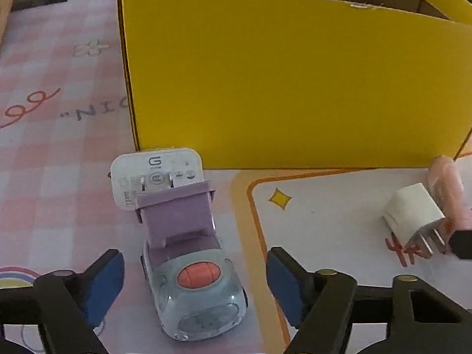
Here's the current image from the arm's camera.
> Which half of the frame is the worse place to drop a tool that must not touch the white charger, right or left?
Left.
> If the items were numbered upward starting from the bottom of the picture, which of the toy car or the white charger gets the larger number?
The white charger.
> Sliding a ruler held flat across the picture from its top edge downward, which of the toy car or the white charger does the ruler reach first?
The white charger.
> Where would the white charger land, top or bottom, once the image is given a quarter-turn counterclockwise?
Bottom.
